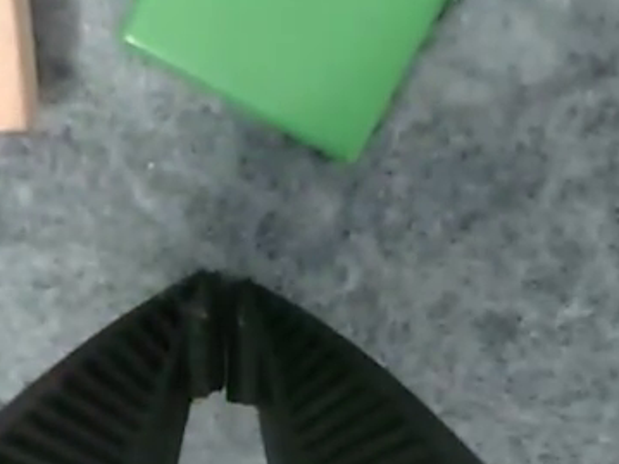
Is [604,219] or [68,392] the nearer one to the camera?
[68,392]

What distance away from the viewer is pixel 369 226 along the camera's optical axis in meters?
0.115

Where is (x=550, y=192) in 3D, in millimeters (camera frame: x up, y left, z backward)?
(6, -35, -116)

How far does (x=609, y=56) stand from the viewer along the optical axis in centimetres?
11.0

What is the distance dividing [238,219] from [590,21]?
0.184 feet

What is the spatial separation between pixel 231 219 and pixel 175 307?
1.5 centimetres

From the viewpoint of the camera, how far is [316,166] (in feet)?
0.366

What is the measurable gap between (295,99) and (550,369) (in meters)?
0.061

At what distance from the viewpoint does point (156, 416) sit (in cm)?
9.4

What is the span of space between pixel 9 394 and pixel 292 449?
5.2 cm

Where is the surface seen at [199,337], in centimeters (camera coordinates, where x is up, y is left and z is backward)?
(-1.4, 1.5, -10.5)

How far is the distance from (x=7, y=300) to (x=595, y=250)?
87mm

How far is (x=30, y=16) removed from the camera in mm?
101

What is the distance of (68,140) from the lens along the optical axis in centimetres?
10.7

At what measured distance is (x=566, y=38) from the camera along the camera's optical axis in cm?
10.9

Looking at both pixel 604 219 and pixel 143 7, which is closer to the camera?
pixel 143 7

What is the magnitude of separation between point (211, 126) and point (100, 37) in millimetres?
19

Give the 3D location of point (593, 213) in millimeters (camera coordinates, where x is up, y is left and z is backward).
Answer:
(3, -41, -118)

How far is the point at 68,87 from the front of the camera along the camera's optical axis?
4.12 inches

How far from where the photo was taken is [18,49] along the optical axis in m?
0.096

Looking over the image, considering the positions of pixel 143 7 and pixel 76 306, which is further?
pixel 76 306
